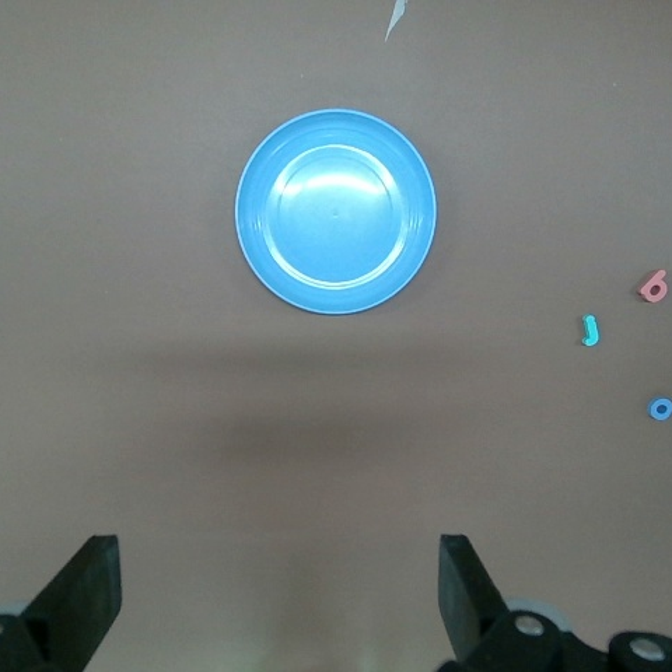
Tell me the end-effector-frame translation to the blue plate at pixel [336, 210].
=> right: 0.031 meters, up: 0.161 meters, forward: 0.402 meters
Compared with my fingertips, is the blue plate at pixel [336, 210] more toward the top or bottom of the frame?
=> top
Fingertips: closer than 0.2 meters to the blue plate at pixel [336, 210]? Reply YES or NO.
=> NO
